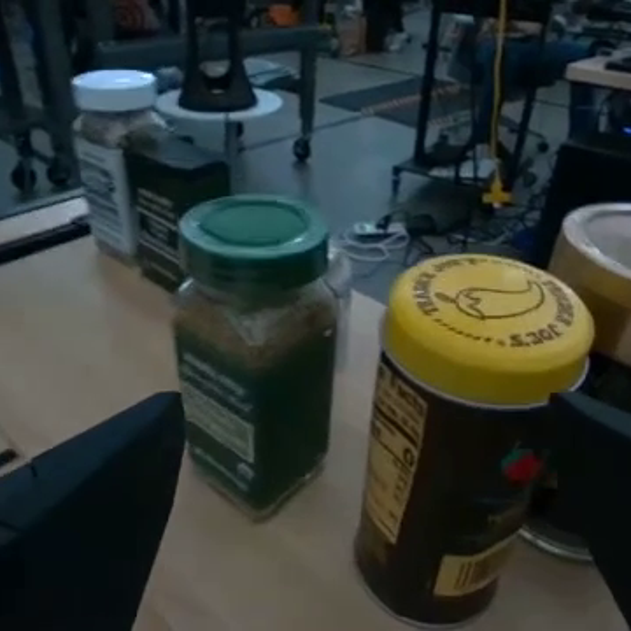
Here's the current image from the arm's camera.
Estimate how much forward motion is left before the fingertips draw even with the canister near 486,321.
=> Roughly 2.5 cm.
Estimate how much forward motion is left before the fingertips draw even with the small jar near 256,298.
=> Roughly 6.2 cm.
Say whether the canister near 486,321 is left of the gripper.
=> No.
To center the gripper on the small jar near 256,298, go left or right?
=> Left.
